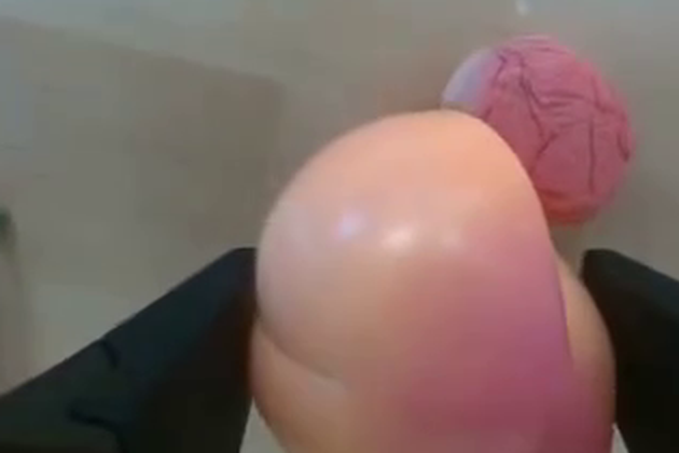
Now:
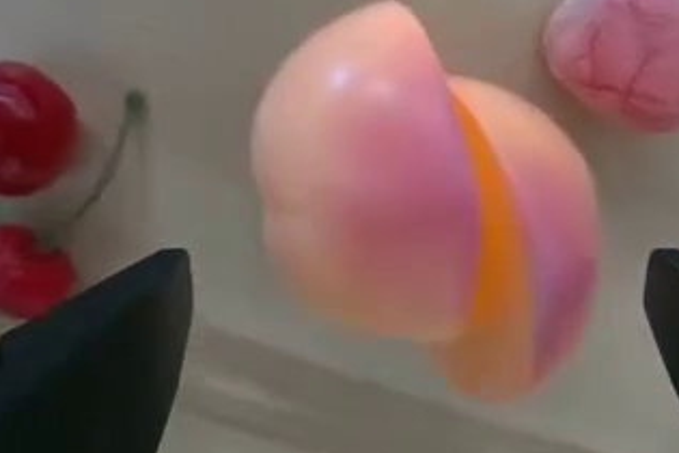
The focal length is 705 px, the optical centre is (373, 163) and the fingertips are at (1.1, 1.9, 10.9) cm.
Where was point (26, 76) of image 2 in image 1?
out of view
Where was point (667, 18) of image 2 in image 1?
[564, 96]
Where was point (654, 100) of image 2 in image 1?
[558, 193]
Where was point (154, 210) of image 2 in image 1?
[31, 333]
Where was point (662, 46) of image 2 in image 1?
[562, 129]
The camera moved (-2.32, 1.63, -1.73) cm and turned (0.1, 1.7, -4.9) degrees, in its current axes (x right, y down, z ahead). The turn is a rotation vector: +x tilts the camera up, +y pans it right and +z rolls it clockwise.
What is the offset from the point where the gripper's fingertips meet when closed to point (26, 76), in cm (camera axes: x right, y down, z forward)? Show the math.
Match in image 1: out of view, so can't triangulate
Depth by eye ≈ 12.3 cm
Right of the camera = (x − centre x) × depth / focal length = (26 − 373) × 12.3 / 705 = -6.1 cm
Down from the camera = (y − centre y) × depth / focal length = (76 − 163) × 12.3 / 705 = -1.5 cm
Offset = (right, down, depth) − fingertips = (-6.1, -1.5, 12.3) − (1.1, 1.9, 10.9) = (-7.2, -3.4, 1.4) cm
Between the fingers? no
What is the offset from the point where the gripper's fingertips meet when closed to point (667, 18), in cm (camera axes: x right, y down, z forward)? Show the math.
Match in image 1: (564, 96)
Lens distortion: small
Corrected for the turn = (564, 96) rotated by (-0.1, -1.7, 4.9) degrees = (547, 113)
Shift in x = 547 − 667 = -120 px
Pixels from centre = 547 − 373 = 174 px
Depth = (focal length × move right − pixels from centre × move ahead) / shift = (705 × (-2.32) − 174 × (-1.73)) / (-120) = (-1635.6 − (-301.02)) / (-120) = -1334.58 / (-120) = 11.1 cm
Right of the camera = (x − centre x) × depth / focal length = (667 − 373) × 11.1 / 705 = 4.6 cm
Down from the camera = (y − centre y) × depth / focal length = (18 − 163) × 11.1 / 705 = -2.3 cm
Offset = (right, down, depth) − fingertips = (4.6, -2.3, 11.1) − (1.1, 1.9, 10.9) = (3.5, -4.2, 0.2) cm
Between the fingers? no
